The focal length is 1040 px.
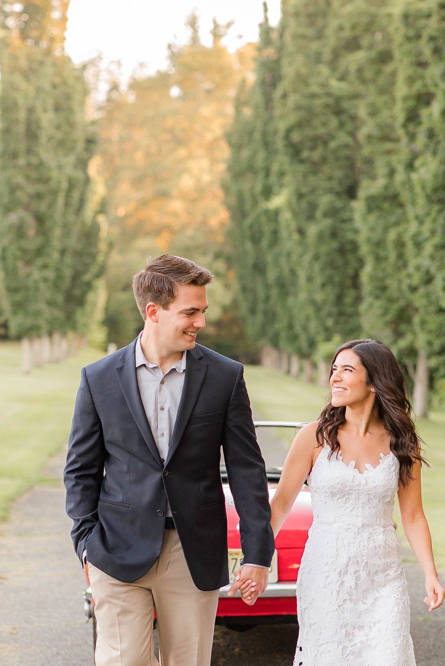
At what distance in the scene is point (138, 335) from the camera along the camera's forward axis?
4279 mm

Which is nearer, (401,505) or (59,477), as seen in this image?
(401,505)

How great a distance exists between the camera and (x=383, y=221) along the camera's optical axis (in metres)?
31.7

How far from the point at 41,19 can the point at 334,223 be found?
20.1 meters

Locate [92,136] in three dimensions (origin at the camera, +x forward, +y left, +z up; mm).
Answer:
(56885, 7039, 10634)

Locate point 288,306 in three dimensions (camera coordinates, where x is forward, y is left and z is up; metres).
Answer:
(51.09, -3.24, 1.31)

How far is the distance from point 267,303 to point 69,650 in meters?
52.7

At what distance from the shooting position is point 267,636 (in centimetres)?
736

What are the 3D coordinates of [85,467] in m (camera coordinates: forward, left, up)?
(3.89, 0.52, -0.51)

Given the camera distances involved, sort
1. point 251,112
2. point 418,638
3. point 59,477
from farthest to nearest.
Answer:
1. point 251,112
2. point 59,477
3. point 418,638

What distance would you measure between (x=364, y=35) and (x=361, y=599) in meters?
33.7

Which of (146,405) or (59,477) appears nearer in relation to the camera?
(146,405)

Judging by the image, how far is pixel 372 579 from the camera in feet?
12.9

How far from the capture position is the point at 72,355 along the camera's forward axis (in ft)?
242

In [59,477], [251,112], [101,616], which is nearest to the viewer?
[101,616]

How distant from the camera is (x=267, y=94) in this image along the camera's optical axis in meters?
53.0

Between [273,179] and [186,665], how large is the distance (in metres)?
47.6

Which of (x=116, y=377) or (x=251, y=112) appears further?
(x=251, y=112)

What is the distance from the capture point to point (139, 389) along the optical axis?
154 inches

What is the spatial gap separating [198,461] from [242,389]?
363mm

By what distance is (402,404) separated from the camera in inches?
162

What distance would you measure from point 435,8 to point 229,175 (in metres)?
42.2

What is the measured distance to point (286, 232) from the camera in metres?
46.7
